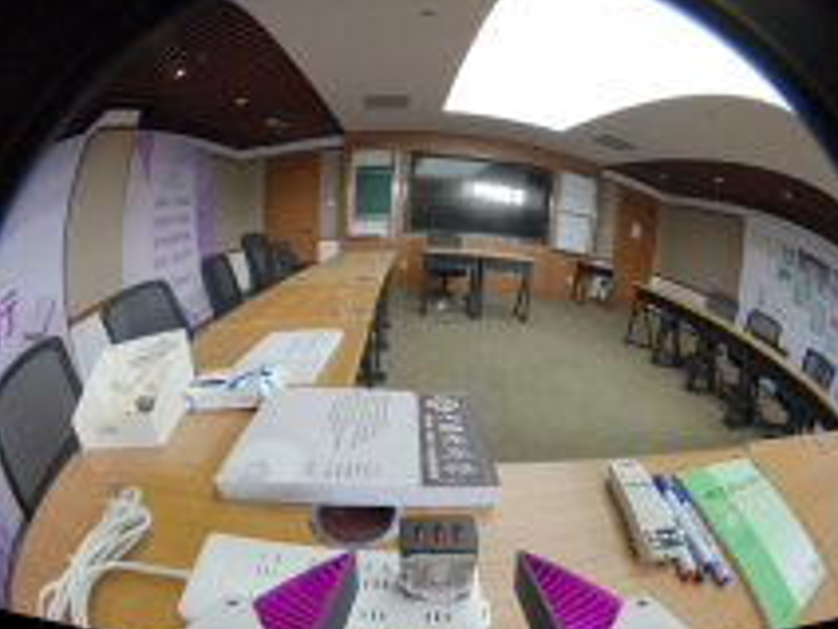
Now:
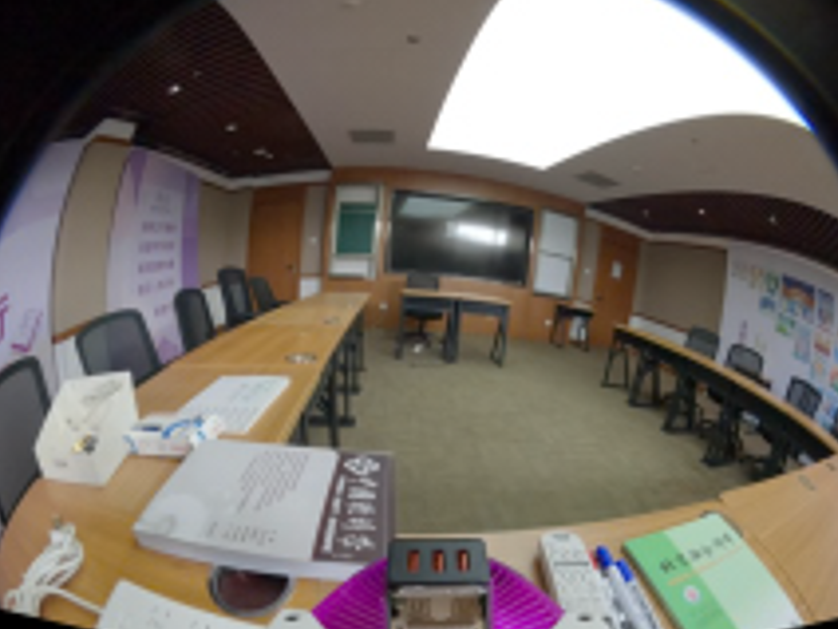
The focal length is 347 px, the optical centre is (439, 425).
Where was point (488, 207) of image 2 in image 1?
[505, 167]
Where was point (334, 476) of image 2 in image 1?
[419, 414]
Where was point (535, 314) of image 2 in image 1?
[556, 271]
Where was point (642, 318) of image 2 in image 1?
[661, 278]
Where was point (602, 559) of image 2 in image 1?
[660, 485]
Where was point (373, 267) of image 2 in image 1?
[393, 227]
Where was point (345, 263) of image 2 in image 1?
[364, 224]
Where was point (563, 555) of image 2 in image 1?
[631, 478]
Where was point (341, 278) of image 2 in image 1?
[361, 239]
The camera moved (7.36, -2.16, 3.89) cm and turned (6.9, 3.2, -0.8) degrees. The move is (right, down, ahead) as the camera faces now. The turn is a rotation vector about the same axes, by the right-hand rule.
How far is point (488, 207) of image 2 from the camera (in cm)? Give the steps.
In image 1: (505, 167)
Lens distortion: too large to triangulate
Estimated depth ≈ 467.5 cm
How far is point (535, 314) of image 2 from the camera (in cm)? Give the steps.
In image 1: (556, 271)
Lens distortion: too large to triangulate
Estimated depth ≈ 558.6 cm
